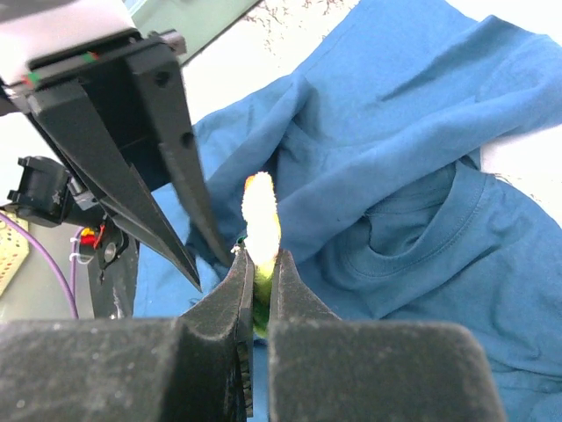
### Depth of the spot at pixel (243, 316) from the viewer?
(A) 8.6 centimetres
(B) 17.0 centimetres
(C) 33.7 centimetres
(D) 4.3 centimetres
A

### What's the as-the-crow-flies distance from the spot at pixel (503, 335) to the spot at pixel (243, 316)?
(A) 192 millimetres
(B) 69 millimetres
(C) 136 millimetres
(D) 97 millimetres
A

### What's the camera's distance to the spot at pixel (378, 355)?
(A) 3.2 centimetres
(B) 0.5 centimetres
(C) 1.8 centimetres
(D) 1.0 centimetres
A

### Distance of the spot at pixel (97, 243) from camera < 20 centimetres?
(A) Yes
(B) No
B

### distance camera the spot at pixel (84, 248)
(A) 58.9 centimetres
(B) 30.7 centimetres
A

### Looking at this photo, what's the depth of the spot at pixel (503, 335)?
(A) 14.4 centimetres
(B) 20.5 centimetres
B

